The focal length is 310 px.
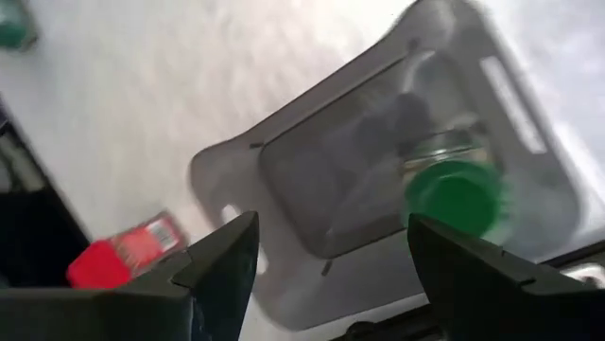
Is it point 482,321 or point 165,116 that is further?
point 165,116

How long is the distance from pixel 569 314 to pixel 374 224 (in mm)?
210

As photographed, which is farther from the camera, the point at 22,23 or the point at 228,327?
the point at 22,23

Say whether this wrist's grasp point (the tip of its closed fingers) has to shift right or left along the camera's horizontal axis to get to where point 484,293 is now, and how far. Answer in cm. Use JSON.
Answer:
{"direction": "right", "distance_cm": 2.9}

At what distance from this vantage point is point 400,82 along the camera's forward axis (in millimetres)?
229

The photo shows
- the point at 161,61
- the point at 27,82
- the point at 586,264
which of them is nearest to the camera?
the point at 586,264

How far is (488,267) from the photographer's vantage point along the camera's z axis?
0.067 meters

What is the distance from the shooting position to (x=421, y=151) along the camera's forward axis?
234mm

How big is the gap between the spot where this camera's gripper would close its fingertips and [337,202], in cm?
15.6

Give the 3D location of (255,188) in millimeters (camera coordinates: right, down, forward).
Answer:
(-48, 16, 287)

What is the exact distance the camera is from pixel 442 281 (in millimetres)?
84

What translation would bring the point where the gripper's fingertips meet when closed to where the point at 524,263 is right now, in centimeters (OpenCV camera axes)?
(3.8, 0.2, -4.1)

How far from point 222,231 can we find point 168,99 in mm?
254

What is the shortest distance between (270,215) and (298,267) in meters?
0.055

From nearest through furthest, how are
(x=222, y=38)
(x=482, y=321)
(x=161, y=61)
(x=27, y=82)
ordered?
(x=482, y=321) → (x=222, y=38) → (x=161, y=61) → (x=27, y=82)

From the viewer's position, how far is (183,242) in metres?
0.319

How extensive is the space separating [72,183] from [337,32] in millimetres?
358

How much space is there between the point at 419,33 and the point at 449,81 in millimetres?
41

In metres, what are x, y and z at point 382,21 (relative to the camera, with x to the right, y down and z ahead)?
(0.056, -0.110, 0.224)

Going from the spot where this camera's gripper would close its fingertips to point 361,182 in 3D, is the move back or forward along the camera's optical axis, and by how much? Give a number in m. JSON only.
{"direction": "forward", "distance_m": 0.144}

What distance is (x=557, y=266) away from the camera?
0.701 feet

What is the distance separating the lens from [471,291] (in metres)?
0.072

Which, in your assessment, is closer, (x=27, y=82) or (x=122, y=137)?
(x=122, y=137)

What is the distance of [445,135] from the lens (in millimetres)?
226

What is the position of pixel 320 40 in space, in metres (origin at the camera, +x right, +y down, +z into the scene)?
(0.011, -0.103, 0.240)

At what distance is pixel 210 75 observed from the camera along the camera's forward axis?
27.8 cm

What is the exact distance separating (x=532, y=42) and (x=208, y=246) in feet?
0.774
